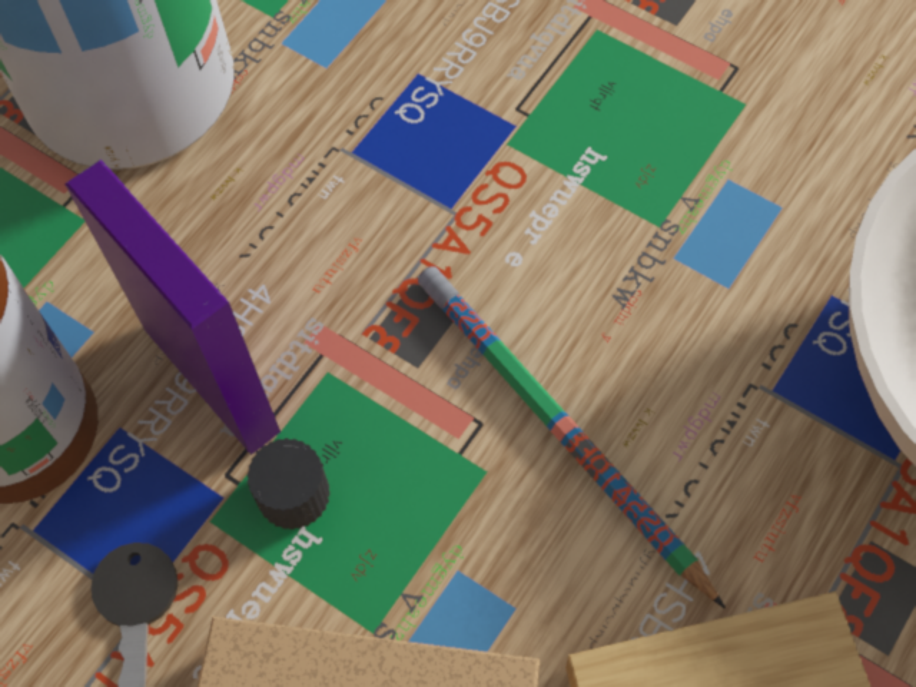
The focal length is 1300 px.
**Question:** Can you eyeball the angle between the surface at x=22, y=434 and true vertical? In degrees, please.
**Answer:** 0°

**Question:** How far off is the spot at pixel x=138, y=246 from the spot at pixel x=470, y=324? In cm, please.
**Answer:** 11.6 centimeters

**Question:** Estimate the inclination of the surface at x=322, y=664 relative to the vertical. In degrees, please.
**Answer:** 90°

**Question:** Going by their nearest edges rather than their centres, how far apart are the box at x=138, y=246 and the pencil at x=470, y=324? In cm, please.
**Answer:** 6.4 centimeters

